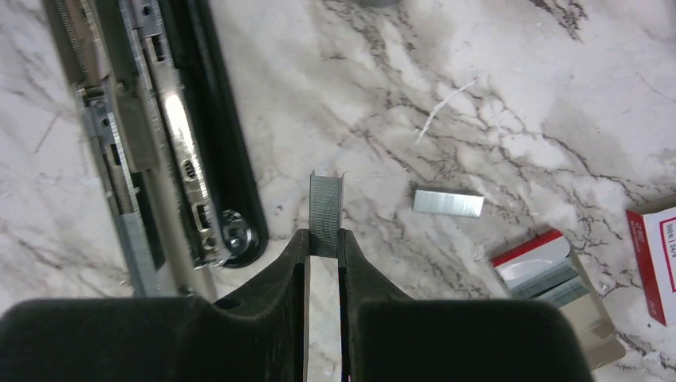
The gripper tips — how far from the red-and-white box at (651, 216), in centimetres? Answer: 16.2 centimetres
